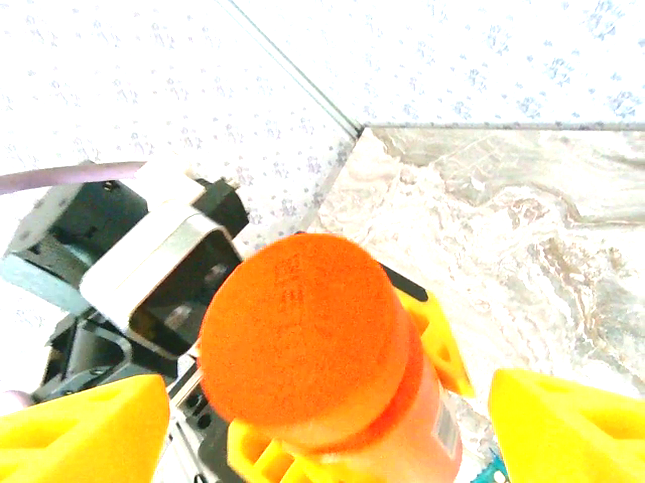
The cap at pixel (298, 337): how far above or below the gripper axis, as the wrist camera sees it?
Up: 0.018 meters.
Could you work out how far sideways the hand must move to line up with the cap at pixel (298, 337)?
Left: 0.007 meters.
